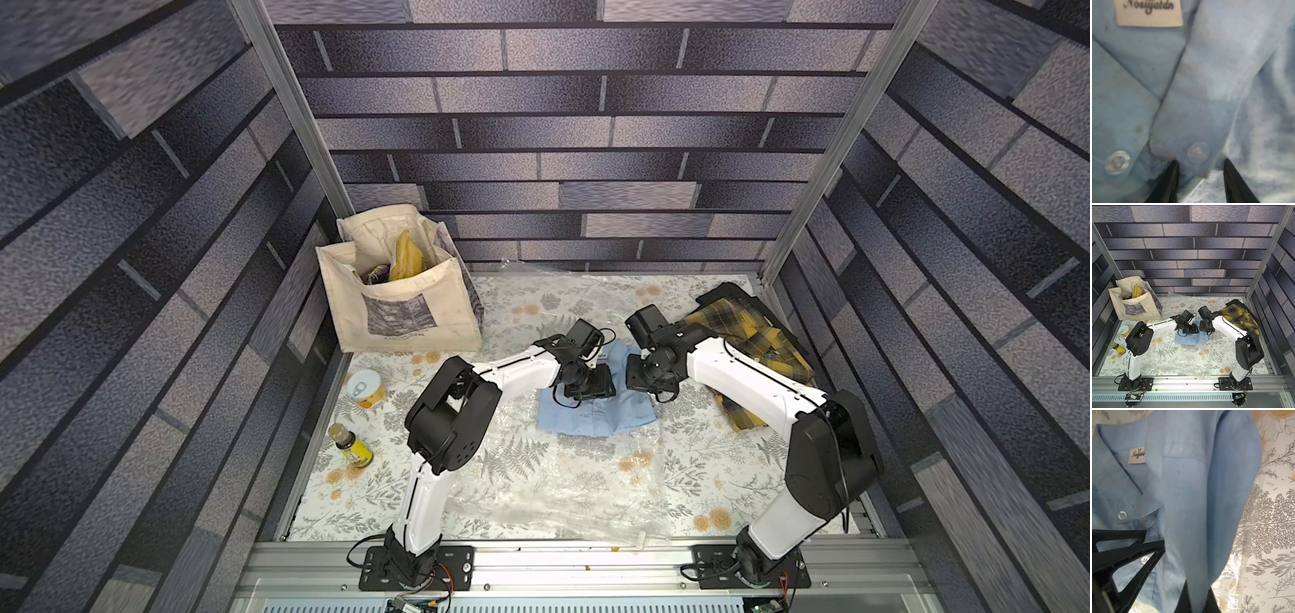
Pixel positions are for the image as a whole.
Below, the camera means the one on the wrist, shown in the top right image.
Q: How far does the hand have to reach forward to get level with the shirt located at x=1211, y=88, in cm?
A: 1.7 cm
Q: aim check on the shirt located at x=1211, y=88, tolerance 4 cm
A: no
